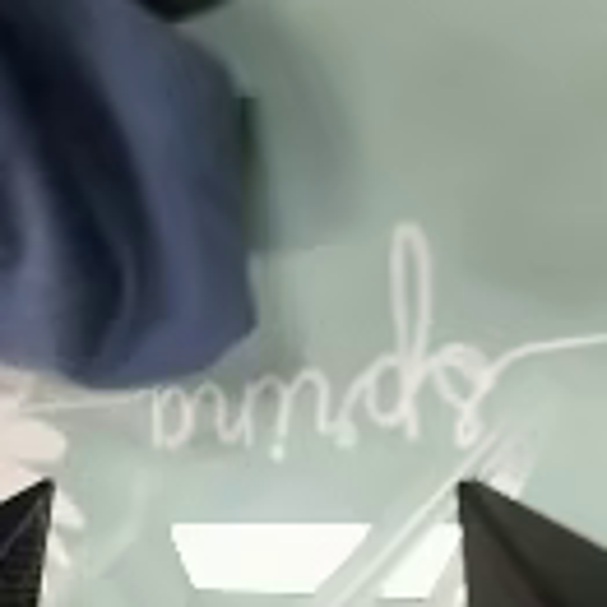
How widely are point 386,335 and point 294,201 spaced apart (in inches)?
1.30

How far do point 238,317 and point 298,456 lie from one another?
0.138 feet

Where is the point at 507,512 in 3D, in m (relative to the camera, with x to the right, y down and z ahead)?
(0.034, 0.035, 0.179)

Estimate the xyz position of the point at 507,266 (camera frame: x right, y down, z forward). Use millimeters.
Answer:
(37, -7, 194)

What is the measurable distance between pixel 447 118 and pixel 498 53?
0.59 inches

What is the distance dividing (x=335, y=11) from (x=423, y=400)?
79 millimetres

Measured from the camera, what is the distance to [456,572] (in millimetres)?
231

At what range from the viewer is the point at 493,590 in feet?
0.583

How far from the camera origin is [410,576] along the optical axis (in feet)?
0.787

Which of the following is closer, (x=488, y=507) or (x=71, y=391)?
(x=488, y=507)

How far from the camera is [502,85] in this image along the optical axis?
18.2 centimetres

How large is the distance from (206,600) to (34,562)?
116mm

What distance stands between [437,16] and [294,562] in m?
0.139

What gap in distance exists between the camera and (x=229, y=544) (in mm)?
272

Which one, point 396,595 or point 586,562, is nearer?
point 586,562

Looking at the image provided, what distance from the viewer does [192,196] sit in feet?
0.689

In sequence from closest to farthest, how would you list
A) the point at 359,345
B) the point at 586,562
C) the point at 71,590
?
the point at 586,562
the point at 359,345
the point at 71,590

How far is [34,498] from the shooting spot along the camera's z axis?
181 millimetres

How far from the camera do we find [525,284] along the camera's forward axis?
0.634 feet

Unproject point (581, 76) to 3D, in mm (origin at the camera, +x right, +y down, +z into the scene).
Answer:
(45, -37, 173)

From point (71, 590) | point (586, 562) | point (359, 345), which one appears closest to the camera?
point (586, 562)

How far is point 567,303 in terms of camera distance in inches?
7.49
